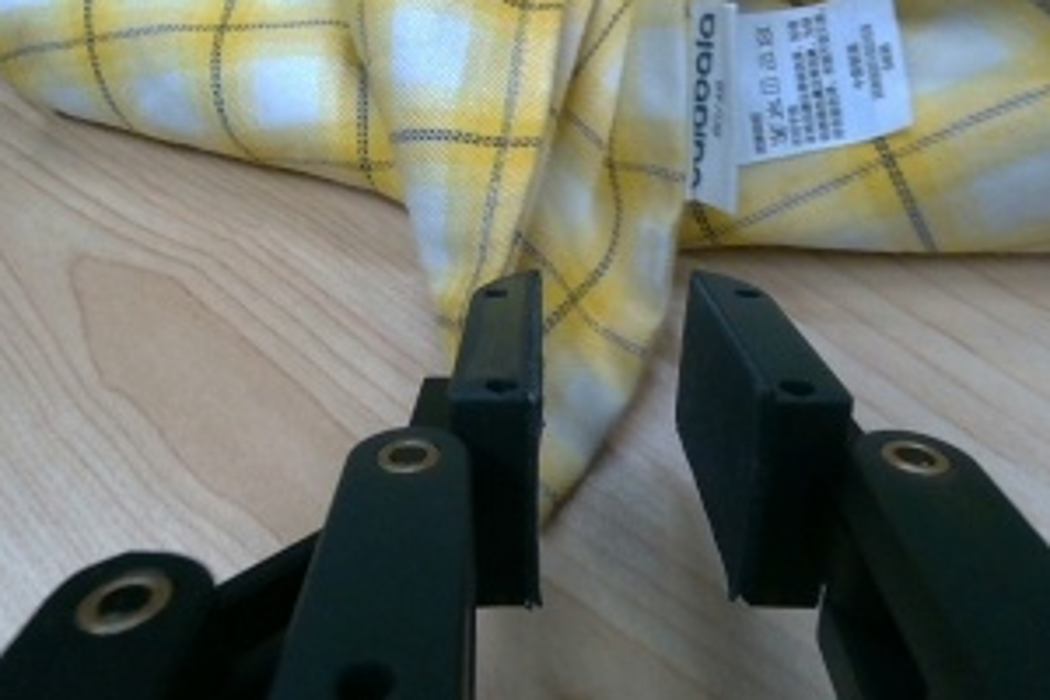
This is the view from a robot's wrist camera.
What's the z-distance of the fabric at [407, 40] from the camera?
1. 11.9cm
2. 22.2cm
1. 11.9cm
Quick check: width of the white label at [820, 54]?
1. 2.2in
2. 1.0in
2. 1.0in
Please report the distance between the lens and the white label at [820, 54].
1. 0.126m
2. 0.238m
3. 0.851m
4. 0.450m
1. 0.126m
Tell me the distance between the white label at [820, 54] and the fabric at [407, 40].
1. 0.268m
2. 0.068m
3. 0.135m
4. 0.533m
2. 0.068m
